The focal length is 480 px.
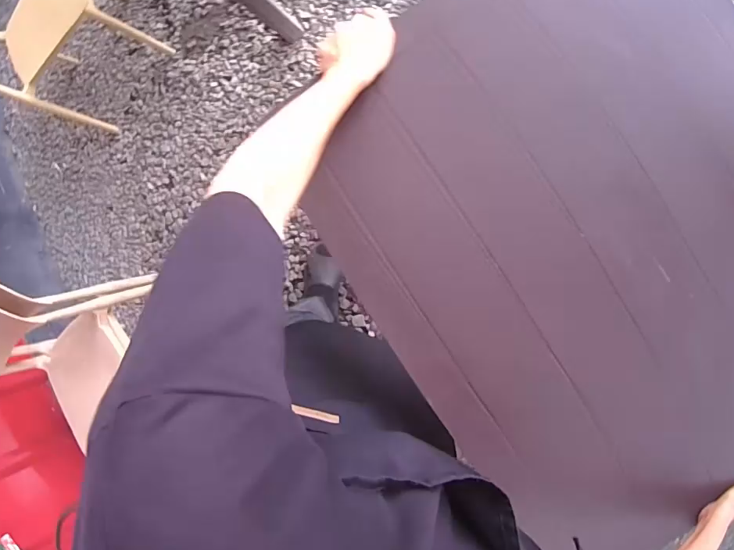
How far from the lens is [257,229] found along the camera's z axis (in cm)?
31.6

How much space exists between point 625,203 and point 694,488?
418 millimetres

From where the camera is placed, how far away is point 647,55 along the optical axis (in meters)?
0.436

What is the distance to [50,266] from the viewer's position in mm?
1591

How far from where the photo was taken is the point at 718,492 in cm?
50.2

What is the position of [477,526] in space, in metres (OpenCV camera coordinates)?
(0.073, 0.172, 0.285)

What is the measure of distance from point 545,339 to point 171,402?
451mm

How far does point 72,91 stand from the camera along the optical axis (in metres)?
1.573

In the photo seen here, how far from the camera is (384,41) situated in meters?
0.498

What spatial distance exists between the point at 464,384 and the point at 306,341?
0.293 meters

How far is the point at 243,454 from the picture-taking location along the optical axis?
16.8 cm

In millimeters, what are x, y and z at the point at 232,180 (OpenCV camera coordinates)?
(-98, -67, 335)

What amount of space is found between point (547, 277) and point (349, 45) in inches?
13.36

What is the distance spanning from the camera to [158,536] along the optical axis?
0.129 metres

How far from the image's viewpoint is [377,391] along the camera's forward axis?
0.739 m

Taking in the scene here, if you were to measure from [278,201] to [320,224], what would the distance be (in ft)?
0.688

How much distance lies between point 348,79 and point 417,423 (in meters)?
0.522

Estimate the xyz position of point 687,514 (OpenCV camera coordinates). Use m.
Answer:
(0.448, 0.366, 0.508)
